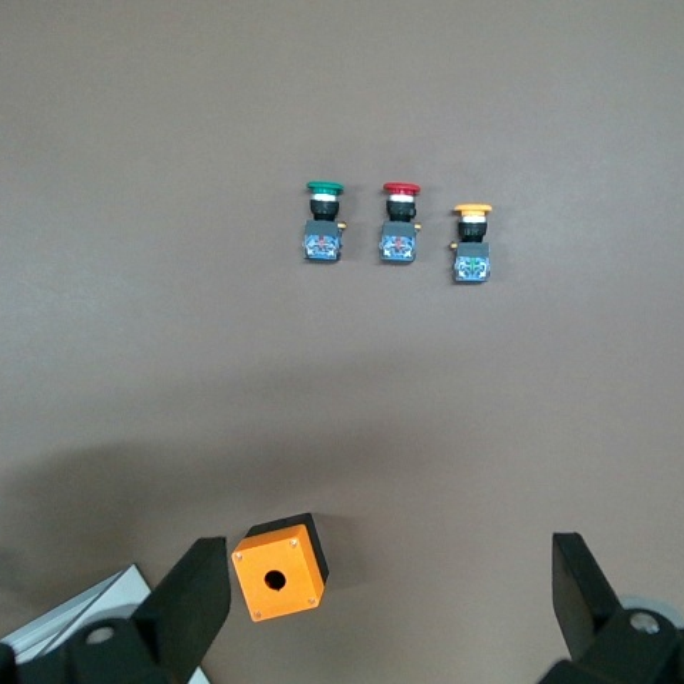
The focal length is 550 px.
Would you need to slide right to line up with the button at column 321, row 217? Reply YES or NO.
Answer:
NO
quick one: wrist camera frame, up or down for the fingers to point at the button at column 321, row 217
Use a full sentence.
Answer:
In my own camera frame, to point at the button at column 321, row 217 I have to go up.
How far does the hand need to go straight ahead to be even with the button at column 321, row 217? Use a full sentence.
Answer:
For the fingertips to be even with the button at column 321, row 217, the arm must advance 414 mm.
